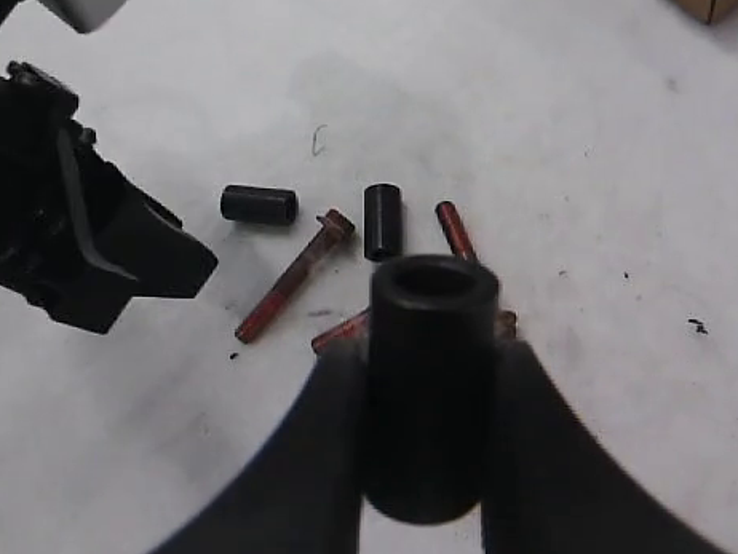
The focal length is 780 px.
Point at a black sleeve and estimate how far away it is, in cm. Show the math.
Pixel: (430, 372)
Edge pixels: (425, 524), (436, 256)
Span in the image = sqrt((436 - 425)**2 + (524 - 256)**2) = 268 px
True span ~ 3.7 cm
Distance from the camera = focal length * true span / span in the image = 780 * 3.7 / 268 = 10.8 cm
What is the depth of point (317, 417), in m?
0.091
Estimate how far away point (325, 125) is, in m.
0.413
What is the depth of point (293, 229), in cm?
39.0
